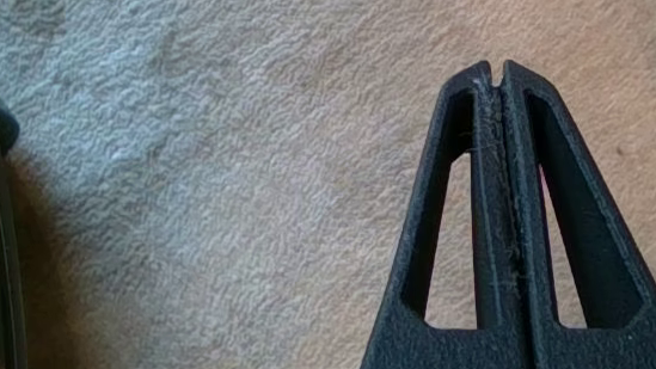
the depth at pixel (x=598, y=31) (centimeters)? 67.3 cm
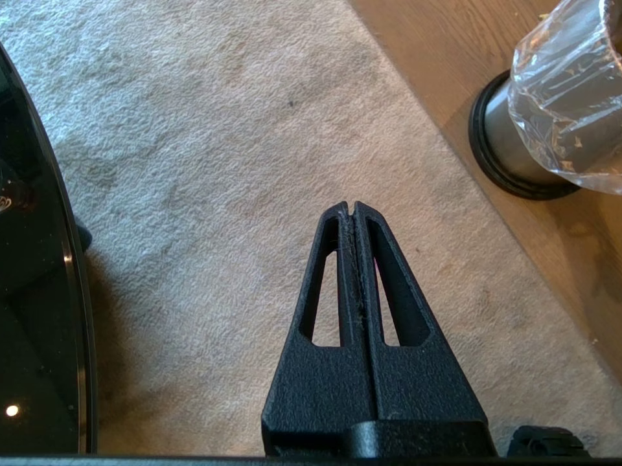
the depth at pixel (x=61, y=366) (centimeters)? 22.5 cm
